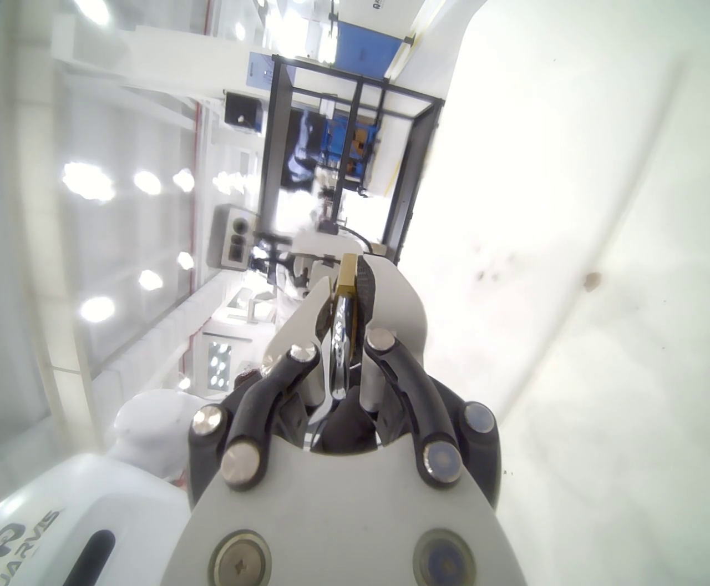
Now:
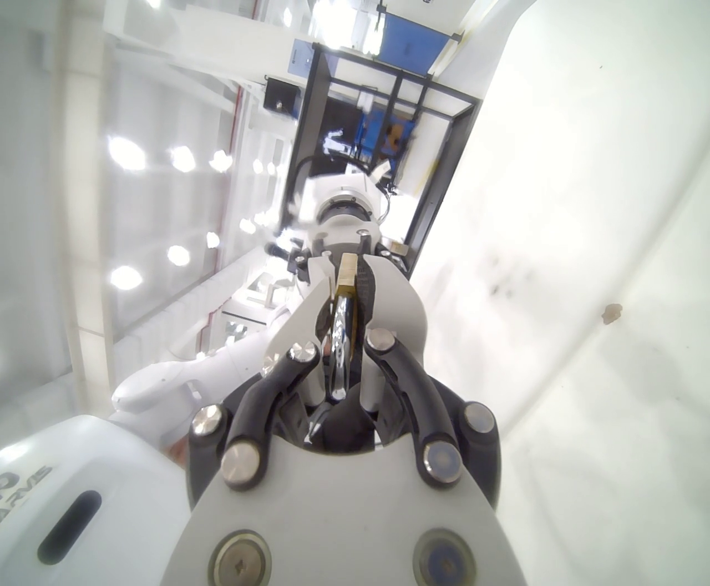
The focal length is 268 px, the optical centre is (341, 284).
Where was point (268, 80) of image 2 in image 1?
[227, 94]
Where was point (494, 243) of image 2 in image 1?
[474, 232]
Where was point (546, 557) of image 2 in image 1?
[566, 516]
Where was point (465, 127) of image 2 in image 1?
[428, 126]
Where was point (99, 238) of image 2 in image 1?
[64, 272]
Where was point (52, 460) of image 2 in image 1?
[57, 505]
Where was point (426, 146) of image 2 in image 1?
[392, 147]
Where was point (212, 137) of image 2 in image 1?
[175, 156]
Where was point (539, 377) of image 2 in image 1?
[533, 350]
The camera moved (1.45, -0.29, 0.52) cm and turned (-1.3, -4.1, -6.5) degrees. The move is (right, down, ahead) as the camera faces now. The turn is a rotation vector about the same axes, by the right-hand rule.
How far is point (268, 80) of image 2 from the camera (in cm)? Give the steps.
In image 1: (227, 94)
Lens distortion: too large to triangulate
Estimated depth ≈ 299.6 cm
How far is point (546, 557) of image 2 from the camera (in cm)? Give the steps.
In image 1: (566, 516)
Lens distortion: too large to triangulate
Estimated depth ≈ 14.7 cm
